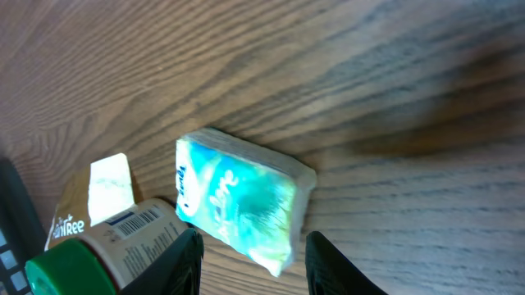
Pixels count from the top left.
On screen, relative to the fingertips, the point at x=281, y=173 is higher.
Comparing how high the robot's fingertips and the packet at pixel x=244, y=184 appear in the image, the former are lower.
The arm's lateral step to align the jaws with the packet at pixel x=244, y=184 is 0.7 centimetres left.
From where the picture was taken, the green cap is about 13.9 centimetres away.
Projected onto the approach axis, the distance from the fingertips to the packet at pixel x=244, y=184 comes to 2.9 centimetres.
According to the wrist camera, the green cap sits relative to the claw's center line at 4.7 centimetres down.
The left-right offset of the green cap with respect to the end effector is 10.4 centimetres left.
